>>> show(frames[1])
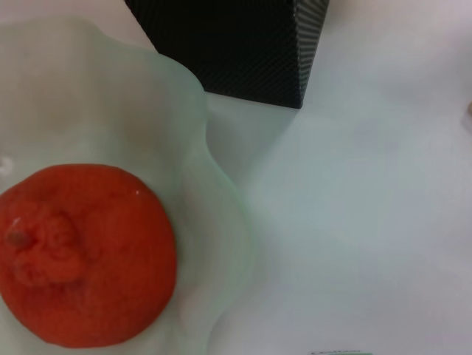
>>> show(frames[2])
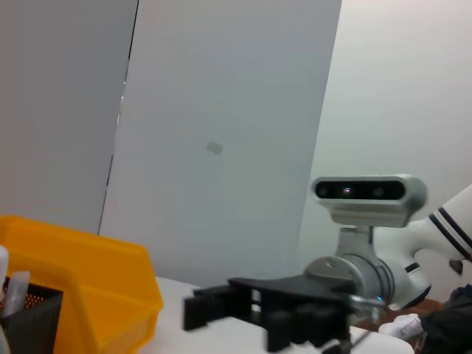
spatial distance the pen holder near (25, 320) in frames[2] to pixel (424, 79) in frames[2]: 254.2 centimetres.
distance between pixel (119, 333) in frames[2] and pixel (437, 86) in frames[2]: 246.0 centimetres.
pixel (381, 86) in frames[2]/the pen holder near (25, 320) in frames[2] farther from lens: Pixel (381, 86) in frames[2].
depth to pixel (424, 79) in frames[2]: 246.0 centimetres.
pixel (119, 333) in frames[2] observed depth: 41.7 centimetres.
